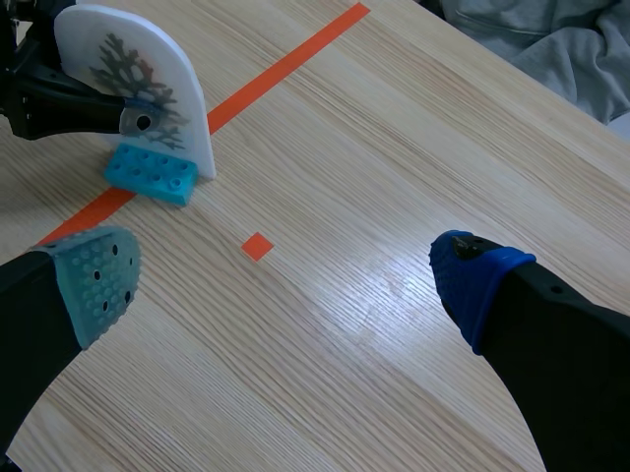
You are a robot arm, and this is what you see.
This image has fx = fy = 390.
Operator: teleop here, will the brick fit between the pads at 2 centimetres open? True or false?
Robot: False
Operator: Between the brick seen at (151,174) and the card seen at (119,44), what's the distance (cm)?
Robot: approx 10.5 centimetres
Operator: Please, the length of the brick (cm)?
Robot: I'd say 6.9 centimetres.
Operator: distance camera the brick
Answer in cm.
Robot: Looks like 30.7 centimetres.
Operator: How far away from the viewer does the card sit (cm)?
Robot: 22.7 centimetres.
